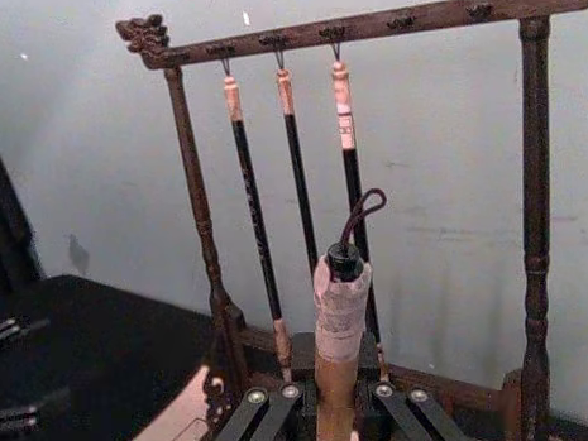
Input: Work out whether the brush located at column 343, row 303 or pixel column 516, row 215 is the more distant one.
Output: pixel column 516, row 215
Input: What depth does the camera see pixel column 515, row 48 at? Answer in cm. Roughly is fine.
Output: 33 cm
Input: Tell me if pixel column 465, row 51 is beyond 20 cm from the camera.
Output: yes
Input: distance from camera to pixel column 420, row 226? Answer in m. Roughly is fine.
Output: 0.44 m
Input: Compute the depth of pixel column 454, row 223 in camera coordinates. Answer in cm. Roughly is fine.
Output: 41 cm
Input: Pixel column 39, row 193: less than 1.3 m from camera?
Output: yes
